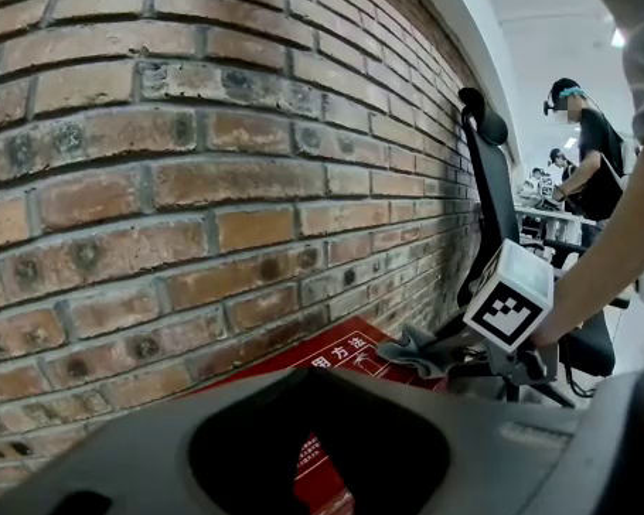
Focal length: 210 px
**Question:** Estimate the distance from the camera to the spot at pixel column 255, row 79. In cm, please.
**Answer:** 22.1

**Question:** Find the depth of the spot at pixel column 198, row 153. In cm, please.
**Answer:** 20.1

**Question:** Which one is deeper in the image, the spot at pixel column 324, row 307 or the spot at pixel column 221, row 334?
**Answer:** spot at pixel column 324, row 307

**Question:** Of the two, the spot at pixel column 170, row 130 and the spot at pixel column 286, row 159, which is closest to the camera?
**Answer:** spot at pixel column 170, row 130

